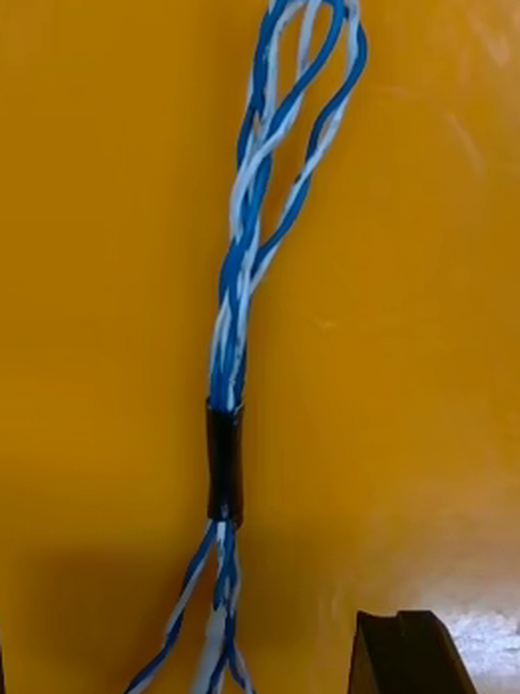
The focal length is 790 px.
**Question:** Compute the depth of the point at x=519, y=533 in camera coordinates. [mm] Reply in plain English.
**Answer:** Approximately 126 millimeters.

**Question:** What's the depth to the point at x=459, y=525? [mm] Reply in plain English.
**Answer:** 124 millimeters, roughly.

**Question:** Q: distance between the point at x=2, y=118 and the point at x=519, y=533? [mm] Reply in plain English.
**Answer:** Estimated: 96 millimeters.

**Question:** Depth of the point at x=2, y=118 from the viewer? [mm] Reply in plain English.
**Answer:** I'd say 95 millimeters.

**Question:** Range to the point at x=501, y=645? [mm] Reply in plain English.
**Answer:** It's roughly 133 millimeters from the lens.

